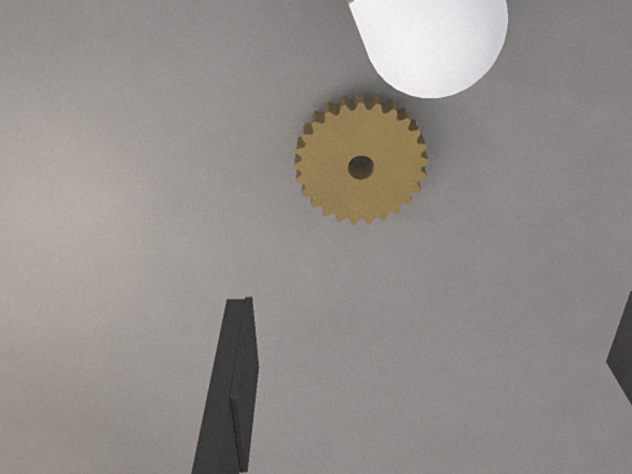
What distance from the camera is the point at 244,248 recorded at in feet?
0.712

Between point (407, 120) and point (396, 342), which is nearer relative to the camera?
point (407, 120)

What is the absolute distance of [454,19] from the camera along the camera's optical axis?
137 millimetres

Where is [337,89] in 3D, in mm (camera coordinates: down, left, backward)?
(-47, -7, -184)

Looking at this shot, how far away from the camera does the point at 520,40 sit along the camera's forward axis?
175 mm

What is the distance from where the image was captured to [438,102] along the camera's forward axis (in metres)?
0.186

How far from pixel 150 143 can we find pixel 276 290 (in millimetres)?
74

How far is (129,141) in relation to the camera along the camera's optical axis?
7.67 inches

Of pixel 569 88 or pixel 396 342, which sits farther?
pixel 396 342

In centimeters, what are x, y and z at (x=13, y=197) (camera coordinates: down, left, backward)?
(-1.4, 10.8, -20.7)

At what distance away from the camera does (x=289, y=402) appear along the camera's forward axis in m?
0.261

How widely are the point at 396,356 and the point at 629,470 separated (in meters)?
0.142

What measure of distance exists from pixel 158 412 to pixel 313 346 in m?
0.084

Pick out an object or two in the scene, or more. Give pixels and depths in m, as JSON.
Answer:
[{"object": "gear", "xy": [354, 138], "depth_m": 0.182}, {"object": "bulb", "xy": [429, 32], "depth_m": 0.138}]

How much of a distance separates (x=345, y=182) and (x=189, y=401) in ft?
0.444

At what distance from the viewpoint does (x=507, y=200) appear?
0.670ft

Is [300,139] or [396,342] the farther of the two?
[396,342]

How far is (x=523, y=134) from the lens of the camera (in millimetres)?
191
